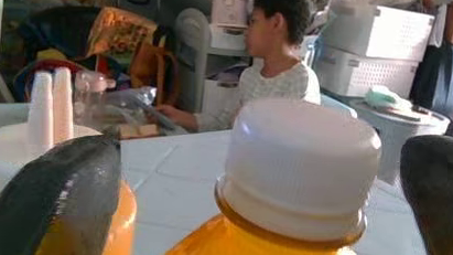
Operator: Where along the depth axis is the white cap at (298, 179), counting from the camera in cm? Tell me briefly.
Robot: Approximately 7.7 cm.
Operator: I'd like to know the width of the white cap at (298, 179). Measure in cm. Tell me briefly.
Robot: Looks like 2.7 cm.
